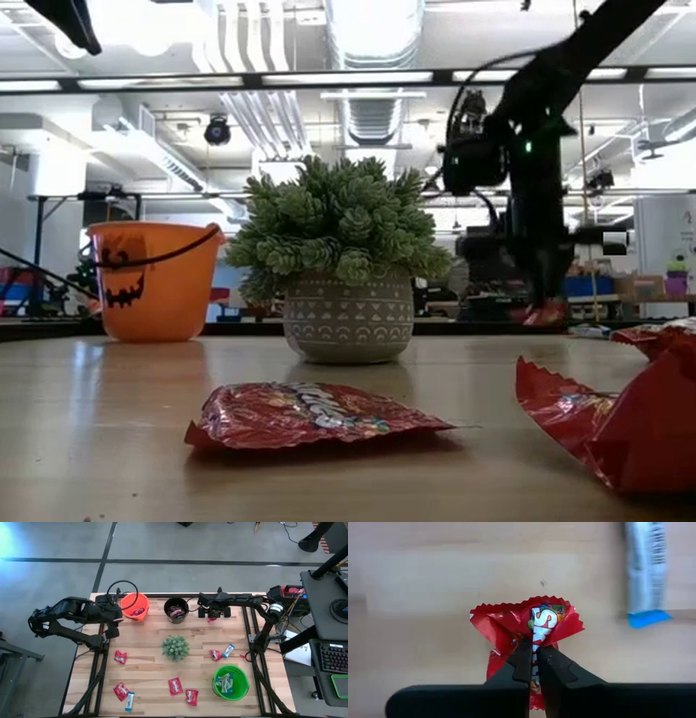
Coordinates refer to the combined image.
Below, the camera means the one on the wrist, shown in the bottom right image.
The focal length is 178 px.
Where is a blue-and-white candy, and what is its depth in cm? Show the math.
Pixel: (644, 571)
Endpoints: (628, 575), (666, 573)
Span in the image = √((666 - 628)² + (575 - 573)²) = 38 px
Actual span ≈ 2.9 cm
Distance = focal length × actual span / span in the image = 178 × 2.9 / 38 = 13.6 cm
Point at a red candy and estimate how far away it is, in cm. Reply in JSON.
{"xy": [535, 625], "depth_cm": 9.9}
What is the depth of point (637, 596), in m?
0.132
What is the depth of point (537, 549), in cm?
13.3
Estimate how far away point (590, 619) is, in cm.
14.5
